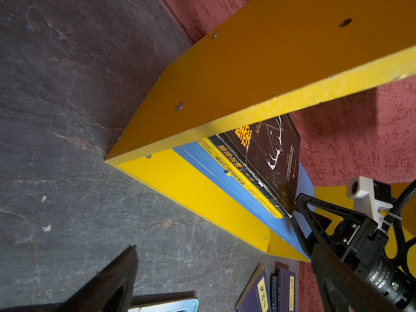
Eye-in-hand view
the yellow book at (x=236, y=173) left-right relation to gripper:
Right.
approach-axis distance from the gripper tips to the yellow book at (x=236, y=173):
108 mm.
